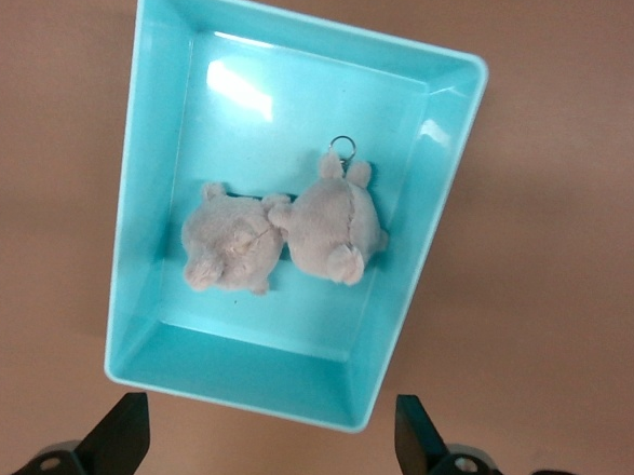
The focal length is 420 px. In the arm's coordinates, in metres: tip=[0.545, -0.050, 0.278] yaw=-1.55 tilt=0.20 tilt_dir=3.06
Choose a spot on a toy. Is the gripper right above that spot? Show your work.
Toy: pixel (279, 228)
Where the gripper would land: (291, 259)
Offset right in the picture: about -0.011 m
Offset up in the picture: about 0.025 m
Picture right, in the arm's axes = (cos(yaw), sin(yaw)) = (cos(-1.55), sin(-1.55)) = (0.021, -1.000)
Picture up, in the arm's axes = (-sin(yaw), cos(yaw)) = (1.000, 0.021)
Move = offset right * picture right + offset up * picture up = -0.011 * (0.021, -1.000) + 0.025 * (1.000, 0.021) = (0.025, 0.012) m
Goal = tip + move = (0.545, -0.050) + (0.025, 0.012) = (0.570, -0.038) m
Length of the move = sqrt(0.025^2 + 0.012^2) = 0.028 m
Lined up (within 0.02 m)? 0.028 >= 0.02, so no
